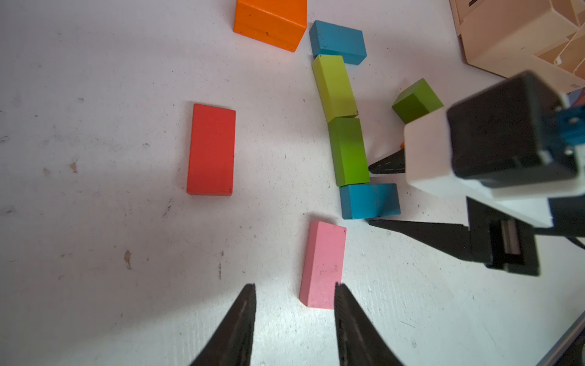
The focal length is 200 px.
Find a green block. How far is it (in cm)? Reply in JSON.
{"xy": [330, 71], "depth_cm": 19.9}
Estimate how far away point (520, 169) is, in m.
0.074
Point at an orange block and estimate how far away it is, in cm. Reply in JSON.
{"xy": [269, 20], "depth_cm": 17.1}
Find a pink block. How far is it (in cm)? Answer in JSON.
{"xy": [326, 245], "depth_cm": 16.5}
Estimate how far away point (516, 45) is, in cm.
28.5
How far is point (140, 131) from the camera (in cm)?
14.3
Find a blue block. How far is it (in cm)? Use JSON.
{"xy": [334, 40], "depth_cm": 20.7}
